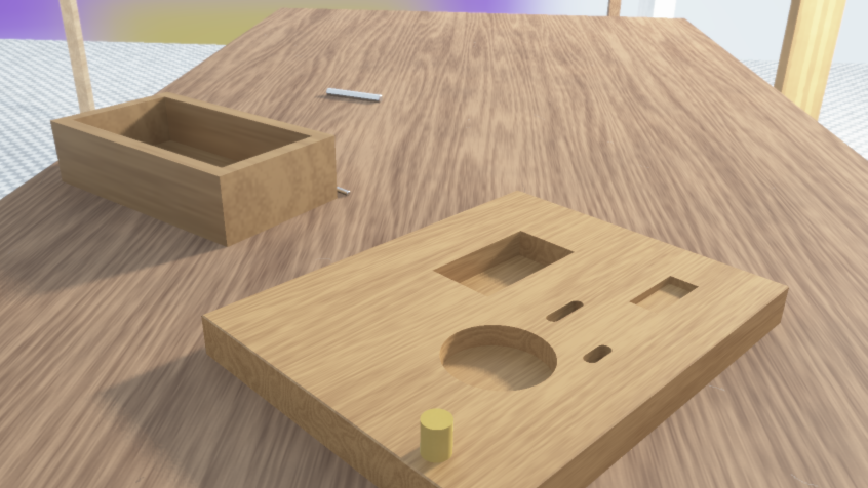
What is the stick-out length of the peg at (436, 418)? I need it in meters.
0.012
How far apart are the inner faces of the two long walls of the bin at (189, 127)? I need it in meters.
0.064
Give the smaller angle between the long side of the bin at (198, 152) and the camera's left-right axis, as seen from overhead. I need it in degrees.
36
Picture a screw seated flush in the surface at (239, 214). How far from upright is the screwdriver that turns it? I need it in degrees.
90
